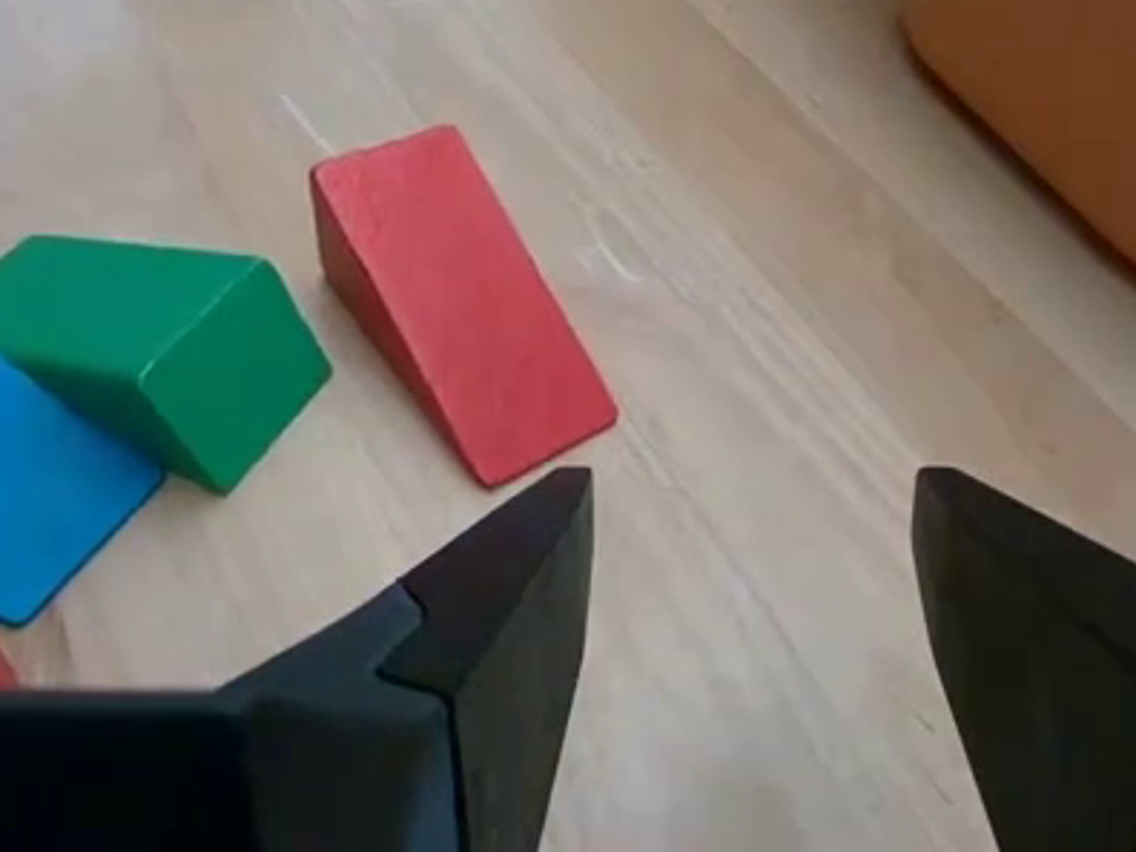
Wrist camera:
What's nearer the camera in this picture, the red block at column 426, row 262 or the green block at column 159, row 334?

green block

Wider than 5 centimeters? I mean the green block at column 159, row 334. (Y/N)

N

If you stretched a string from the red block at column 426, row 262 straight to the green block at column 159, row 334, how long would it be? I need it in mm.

44

